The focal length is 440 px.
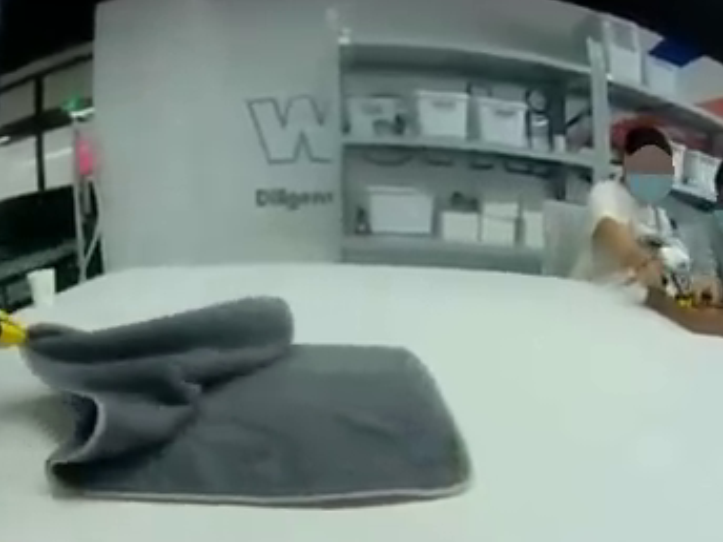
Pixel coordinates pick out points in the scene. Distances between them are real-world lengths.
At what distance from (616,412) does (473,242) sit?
221.3 cm

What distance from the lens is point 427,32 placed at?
2774 millimetres

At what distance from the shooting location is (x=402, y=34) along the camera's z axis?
2.776 meters

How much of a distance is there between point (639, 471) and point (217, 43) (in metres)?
3.231

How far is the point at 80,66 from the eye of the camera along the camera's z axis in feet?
9.775

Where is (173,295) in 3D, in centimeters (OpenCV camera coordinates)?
(-41.9, 4.6, 93.5)

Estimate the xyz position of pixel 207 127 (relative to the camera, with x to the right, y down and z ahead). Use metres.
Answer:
(-0.997, -1.026, 2.813)

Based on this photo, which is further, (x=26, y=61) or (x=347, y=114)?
(x=26, y=61)

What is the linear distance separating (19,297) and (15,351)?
2.042m

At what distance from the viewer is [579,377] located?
0.561 meters

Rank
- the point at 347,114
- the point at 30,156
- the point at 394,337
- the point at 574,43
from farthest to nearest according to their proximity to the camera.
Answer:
the point at 30,156, the point at 574,43, the point at 347,114, the point at 394,337

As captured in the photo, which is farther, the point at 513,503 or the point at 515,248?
the point at 515,248

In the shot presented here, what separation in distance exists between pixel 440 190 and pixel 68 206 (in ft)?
8.794

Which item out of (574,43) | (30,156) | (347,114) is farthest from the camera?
(30,156)

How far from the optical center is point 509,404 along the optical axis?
47.3 cm

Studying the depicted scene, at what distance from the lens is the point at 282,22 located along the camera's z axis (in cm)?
273.9

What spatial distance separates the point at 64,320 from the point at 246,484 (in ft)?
2.214

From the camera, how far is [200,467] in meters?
0.321

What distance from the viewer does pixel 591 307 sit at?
3.210ft

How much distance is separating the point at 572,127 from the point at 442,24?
1127 mm

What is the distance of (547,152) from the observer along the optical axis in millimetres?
2309

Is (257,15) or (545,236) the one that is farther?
(257,15)

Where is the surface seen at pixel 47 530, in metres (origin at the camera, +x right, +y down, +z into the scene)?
(-0.225, 0.182, 0.221)
